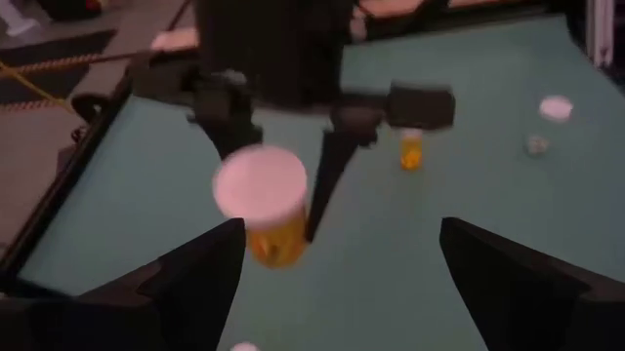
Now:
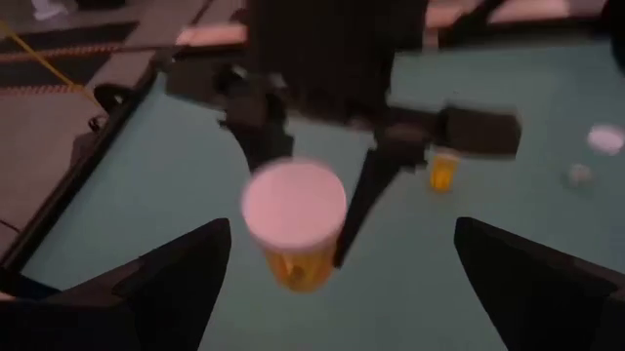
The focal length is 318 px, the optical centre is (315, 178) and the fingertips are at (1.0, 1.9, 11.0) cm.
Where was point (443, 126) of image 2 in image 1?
[388, 105]
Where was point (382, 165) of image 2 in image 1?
[339, 144]
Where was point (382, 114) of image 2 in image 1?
[335, 100]
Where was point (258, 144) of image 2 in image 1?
[226, 136]
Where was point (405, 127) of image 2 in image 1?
[356, 109]
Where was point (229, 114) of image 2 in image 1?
[197, 112]
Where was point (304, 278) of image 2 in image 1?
[279, 256]
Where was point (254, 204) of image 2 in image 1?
[226, 188]
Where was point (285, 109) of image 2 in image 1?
[251, 104]
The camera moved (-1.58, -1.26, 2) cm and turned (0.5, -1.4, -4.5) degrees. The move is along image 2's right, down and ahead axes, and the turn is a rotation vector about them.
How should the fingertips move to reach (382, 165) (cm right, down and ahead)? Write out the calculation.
In image 1: (339, 144)
Lens distortion: small
With the camera's turn undone = (339, 144) rotated by (-0.5, 1.4, 4.5) degrees = (349, 149)
Shift in x = 349 - 382 = -33 px
Pixels from centre = 349 - 315 = 34 px
Depth = (focal length * move right - pixels from centre * move ahead) / shift = (318 * (-1.58) - 34 * 2) / (-33) = (-502.44 - 68) / (-33) = -570.44 / (-33) = 17.3 cm
Right of the camera = (x - centre x) * depth / focal length = (382 - 315) * 17.3 / 318 = 3.6 cm
Down from the camera = (y - centre y) * depth / focal length = (165 - 178) * 17.3 / 318 = -0.7 cm
From the fingertips = (right, down, depth) - fingertips = (3.6, -0.7, 17.3) - (1.0, 1.9, 11.0) = (2.6, -2.6, 6.3) cm
Would closing now pinch that exact spot? no
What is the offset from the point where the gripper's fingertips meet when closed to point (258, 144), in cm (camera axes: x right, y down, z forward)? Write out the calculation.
In image 1: (226, 136)
Lens distortion: small
With the camera's turn undone = (226, 136) rotated by (-0.5, 1.4, 4.5) degrees = (238, 133)
Shift in x = 238 - 258 = -20 px
Pixels from centre = 238 - 315 = -77 px
Depth = (focal length * move right - pixels from centre * move ahead) / shift = (318 * (-1.58) - (-77) * 2) / (-20) = (-502.44 - (-154)) / (-20) = -348.44 / (-20) = 17.4 cm
Right of the camera = (x - centre x) * depth / focal length = (258 - 315) * 17.4 / 318 = -3.1 cm
Down from the camera = (y - centre y) * depth / focal length = (144 - 178) * 17.4 / 318 = -1.9 cm
From the fingertips = (right, down, depth) - fingertips = (-3.1, -1.9, 17.4) - (1.0, 1.9, 11.0) = (-4.1, -3.8, 6.4) cm
Would closing now pinch that exact spot? no
